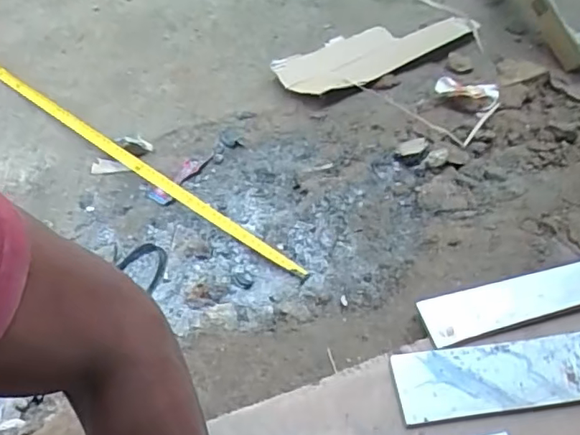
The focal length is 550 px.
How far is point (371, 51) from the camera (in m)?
0.943
